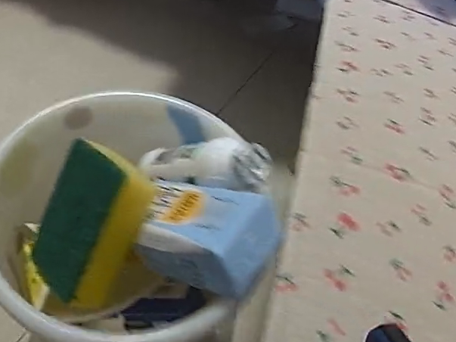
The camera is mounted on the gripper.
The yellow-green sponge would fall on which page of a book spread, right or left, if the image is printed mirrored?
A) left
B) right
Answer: B)
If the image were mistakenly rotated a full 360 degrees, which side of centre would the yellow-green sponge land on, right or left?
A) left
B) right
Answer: A)
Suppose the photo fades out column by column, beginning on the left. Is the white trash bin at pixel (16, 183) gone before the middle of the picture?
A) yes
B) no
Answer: A)
